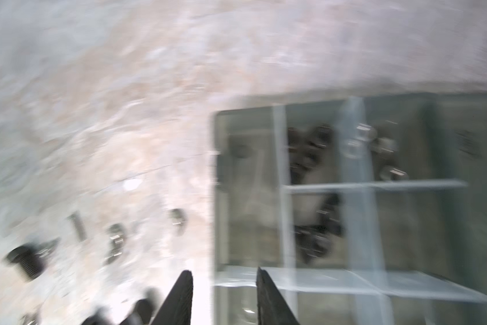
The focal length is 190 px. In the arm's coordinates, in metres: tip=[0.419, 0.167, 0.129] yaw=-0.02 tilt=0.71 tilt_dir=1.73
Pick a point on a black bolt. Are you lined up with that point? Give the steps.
Black bolt: at (23, 256)
Going straight down, the gripper lands at: (235, 248)
Error right in the picture ≈ -0.265 m
Error up in the picture ≈ -0.015 m
Picture right, in the arm's axes = (cos(yaw), sin(yaw)) = (cos(-0.02), sin(-0.02)) = (1.000, -0.020)
Picture up, in the arm's axes = (-sin(yaw), cos(yaw)) = (0.020, 1.000)
Move = error right * picture right + error up * picture up = -0.265 * (1.000, -0.020) + (-0.015) * (0.020, 1.000) = (-0.265, -0.010) m
Goal = tip + move = (0.419, 0.167) + (-0.265, -0.010) = (0.154, 0.157) m
Distance to move = sqrt((-0.265)^2 + (-0.010)^2) = 0.265 m
Lined up (within 0.02 m)? 0.265 >= 0.02, so no
